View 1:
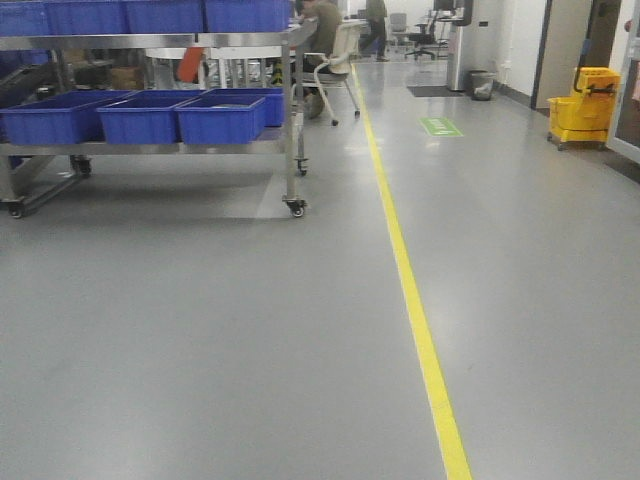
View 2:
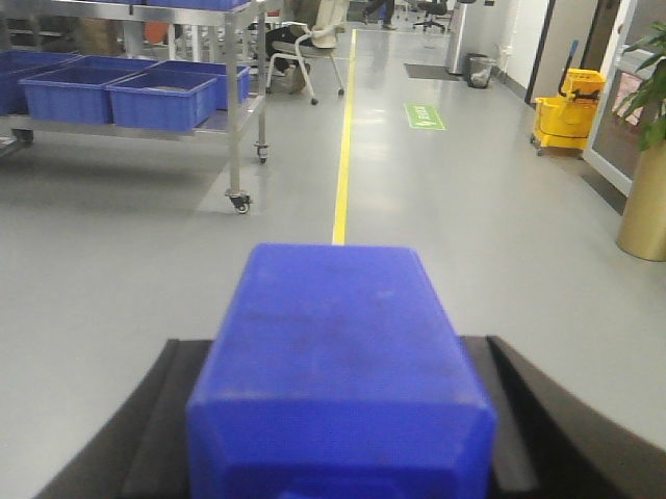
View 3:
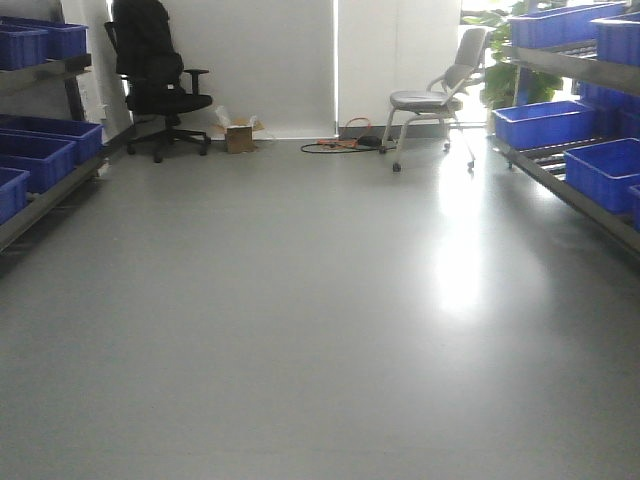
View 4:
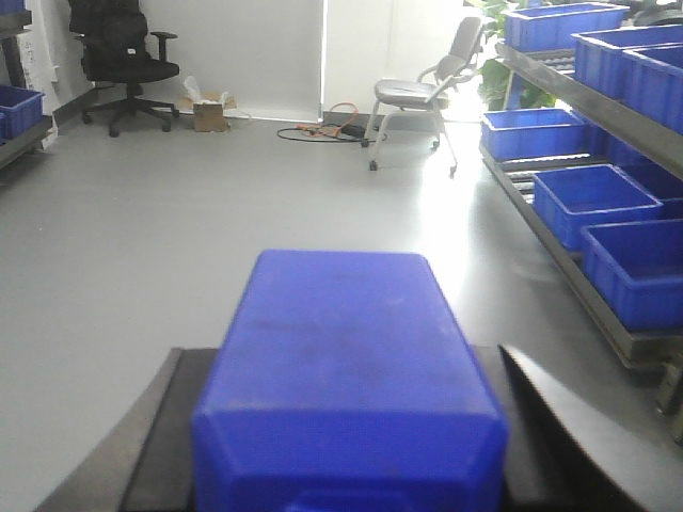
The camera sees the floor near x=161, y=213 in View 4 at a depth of 8 ft.
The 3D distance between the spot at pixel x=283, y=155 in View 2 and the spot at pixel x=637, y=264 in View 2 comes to 6 ft.
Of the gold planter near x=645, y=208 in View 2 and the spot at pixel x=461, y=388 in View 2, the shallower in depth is the spot at pixel x=461, y=388 in View 2.
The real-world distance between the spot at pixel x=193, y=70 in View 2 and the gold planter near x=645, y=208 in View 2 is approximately 7 ft.
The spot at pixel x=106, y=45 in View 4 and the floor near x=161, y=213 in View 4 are 5 ft apart.
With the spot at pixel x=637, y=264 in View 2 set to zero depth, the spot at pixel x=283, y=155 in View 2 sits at 3 ft.
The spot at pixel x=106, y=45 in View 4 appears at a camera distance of 11 ft.
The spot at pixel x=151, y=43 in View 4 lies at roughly 12 ft from the camera.
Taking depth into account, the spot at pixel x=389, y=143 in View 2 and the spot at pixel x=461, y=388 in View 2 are 11 ft apart.
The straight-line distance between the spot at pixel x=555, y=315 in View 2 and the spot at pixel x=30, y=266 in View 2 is 6 ft.
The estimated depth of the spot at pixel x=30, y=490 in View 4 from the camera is 4 ft.
